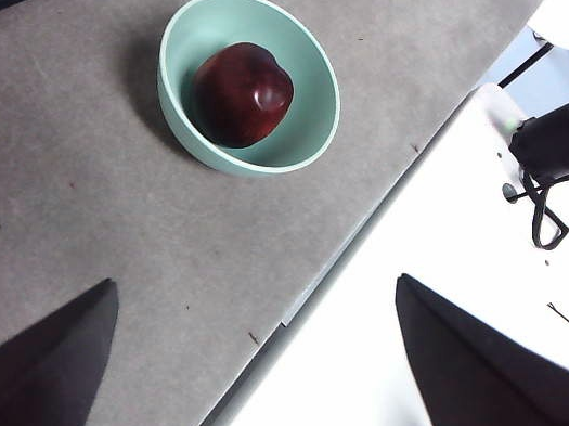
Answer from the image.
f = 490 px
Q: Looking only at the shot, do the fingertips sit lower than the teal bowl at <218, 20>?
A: yes
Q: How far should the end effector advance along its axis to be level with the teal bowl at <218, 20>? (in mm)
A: 232 mm
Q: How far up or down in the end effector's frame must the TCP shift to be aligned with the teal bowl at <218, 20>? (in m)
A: 0.051 m up
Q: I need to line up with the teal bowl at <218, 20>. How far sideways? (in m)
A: 0.027 m left
